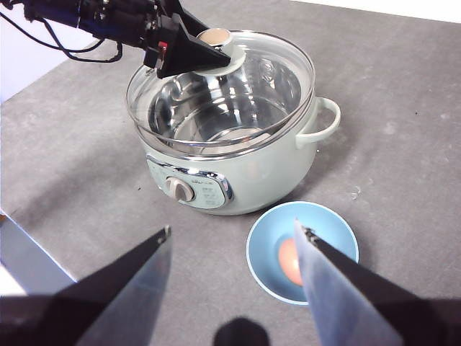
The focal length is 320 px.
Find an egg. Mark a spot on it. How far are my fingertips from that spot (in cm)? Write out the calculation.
Where the fingertips would meet: at (236, 234), depth ≈ 13.4 cm
Egg: at (289, 262), depth ≈ 37.0 cm
Forward = object depth − fingertip depth = 37.0 − 13.4 = 23.6 cm
Right of the fingertips ≈ 6.1 cm
Down from the fingertips ≈ 7.7 cm
Total distance = √(forward² + right² + down²) = √(23.6² + 6.1² + 7.7²) = 25.6 cm
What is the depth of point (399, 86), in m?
0.57
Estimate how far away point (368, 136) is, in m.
0.51
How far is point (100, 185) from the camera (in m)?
0.54
